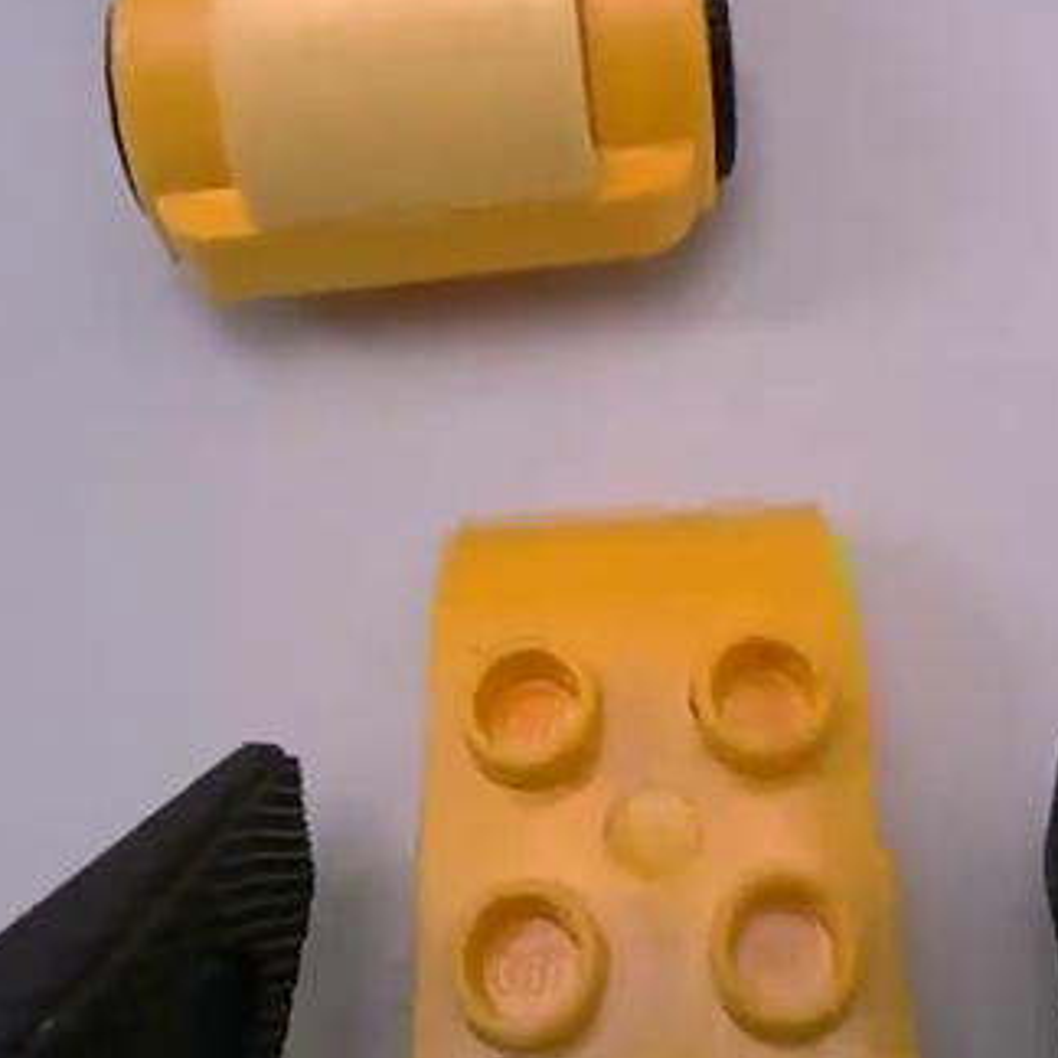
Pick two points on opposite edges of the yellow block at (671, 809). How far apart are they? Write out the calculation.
Actual size ≈ 3.0 cm
Edges: (422, 809), (873, 809)
Apparent size = 873 − 422 = 451 px
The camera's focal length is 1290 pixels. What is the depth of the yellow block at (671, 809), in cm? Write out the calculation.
Depth = focal length × actual size ÷ apparent size = 1290 × 3.0 ÷ 451 = 8.6 cm
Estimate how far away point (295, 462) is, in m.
0.128
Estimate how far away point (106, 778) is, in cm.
11.0
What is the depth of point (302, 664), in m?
0.116
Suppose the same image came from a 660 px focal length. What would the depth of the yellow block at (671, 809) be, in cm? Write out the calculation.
Depth = focal length × actual size ÷ apparent size = 660 × 3.0 ÷ 451 = 4.4 cm
